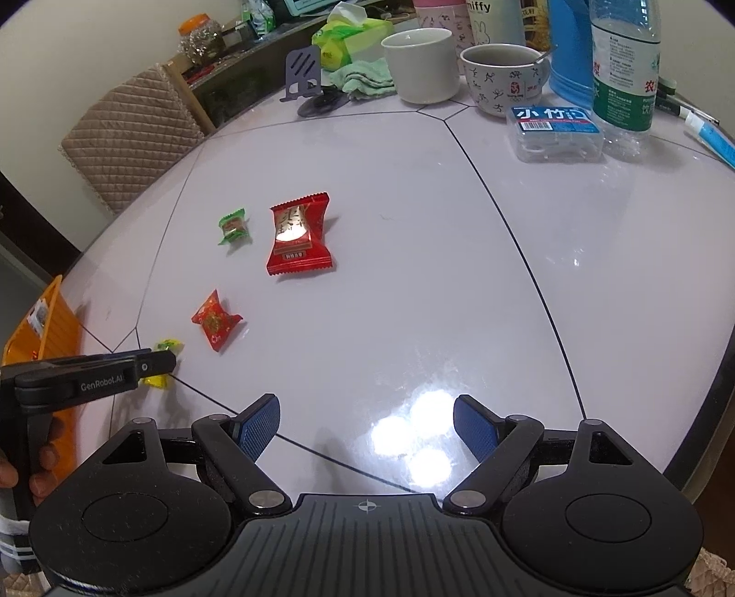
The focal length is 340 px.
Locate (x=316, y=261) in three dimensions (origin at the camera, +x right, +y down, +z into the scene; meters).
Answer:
(-0.039, -0.043, 0.256)

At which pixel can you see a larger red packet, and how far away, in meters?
[299, 239], 0.253 meters

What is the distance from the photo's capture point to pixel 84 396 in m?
0.14

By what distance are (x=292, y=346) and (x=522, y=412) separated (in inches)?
6.24

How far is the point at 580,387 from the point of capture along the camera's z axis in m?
0.17

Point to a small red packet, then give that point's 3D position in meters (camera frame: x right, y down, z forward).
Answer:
(215, 322), at (-0.119, 0.004, 0.251)

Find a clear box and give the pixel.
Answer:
[556, 133]

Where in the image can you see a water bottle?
(625, 64)

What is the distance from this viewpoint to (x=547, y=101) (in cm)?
30.4

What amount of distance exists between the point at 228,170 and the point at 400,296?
0.34 meters

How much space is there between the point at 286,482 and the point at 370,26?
60.9cm

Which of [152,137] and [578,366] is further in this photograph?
[152,137]

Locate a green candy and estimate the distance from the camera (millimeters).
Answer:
(234, 226), 309 millimeters

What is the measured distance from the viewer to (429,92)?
33.2 cm

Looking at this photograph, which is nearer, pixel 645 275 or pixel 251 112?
pixel 645 275

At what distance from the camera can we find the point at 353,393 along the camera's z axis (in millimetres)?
210

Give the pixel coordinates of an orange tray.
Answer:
[51, 322]

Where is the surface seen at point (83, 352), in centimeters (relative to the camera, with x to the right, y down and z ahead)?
(-36.7, 4.5, 33.0)

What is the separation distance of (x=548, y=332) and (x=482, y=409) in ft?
0.35

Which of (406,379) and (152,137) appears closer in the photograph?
(406,379)

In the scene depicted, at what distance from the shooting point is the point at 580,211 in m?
0.22

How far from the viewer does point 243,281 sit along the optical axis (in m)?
0.29

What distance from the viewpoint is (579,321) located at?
18.7 centimetres
